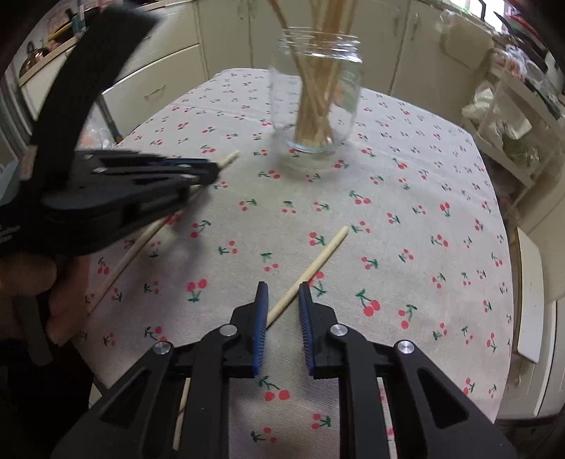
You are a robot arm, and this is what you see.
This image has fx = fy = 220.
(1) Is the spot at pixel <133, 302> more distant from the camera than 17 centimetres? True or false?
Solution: False.
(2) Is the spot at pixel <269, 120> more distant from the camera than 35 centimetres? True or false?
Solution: False.
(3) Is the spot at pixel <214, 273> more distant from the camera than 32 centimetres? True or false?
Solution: False.
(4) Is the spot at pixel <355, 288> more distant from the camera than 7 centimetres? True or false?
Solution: True.
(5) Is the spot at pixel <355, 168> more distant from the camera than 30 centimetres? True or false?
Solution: False.
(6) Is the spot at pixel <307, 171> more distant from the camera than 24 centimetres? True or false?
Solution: False.
